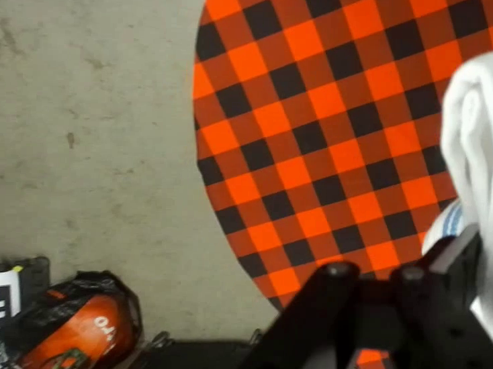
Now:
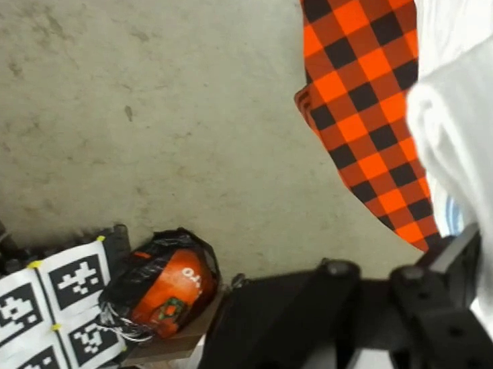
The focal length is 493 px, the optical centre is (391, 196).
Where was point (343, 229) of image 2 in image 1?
hidden
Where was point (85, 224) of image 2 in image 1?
[6, 251]
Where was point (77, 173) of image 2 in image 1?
[6, 195]
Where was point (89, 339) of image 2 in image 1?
out of view
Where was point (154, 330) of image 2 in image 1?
out of view
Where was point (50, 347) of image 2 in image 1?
out of view
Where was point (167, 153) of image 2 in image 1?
[104, 188]
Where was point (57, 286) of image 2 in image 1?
out of view
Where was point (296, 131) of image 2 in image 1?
hidden
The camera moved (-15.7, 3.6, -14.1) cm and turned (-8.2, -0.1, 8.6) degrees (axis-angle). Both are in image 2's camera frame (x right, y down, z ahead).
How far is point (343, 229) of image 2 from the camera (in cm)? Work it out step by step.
Same point in image 1: hidden, so can't triangulate
Estimated depth ≈ 193.9 cm
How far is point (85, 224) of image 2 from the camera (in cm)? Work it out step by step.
Same point in image 1: (6, 251)
Lens distortion: small
With the camera's turn undone = (6, 251) rotated by (8.2, 0.1, -8.6) degrees = (20, 236)
Parallax in x = 20 - 85 = -65 px
Pixels from centre = 20 - 391 = -371 px
Depth = (focal length × move right - pixels from centre × move ahead) / parallax = (493 × (-15.7) - (-371) × (-14.1)) / (-65) = (-7740.1 - 5231.1) / (-65) = -12971.2 / (-65) = 199.6 cm
